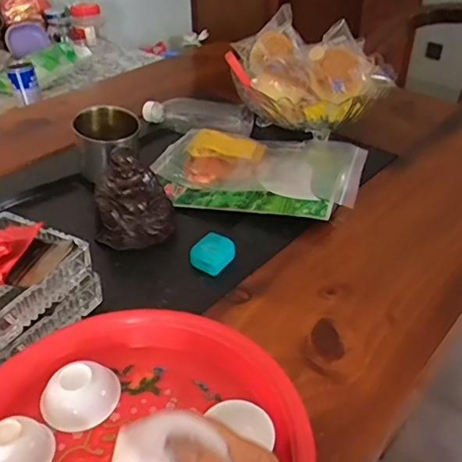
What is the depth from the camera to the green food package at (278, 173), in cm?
66.7
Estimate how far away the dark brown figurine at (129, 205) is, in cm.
57.5
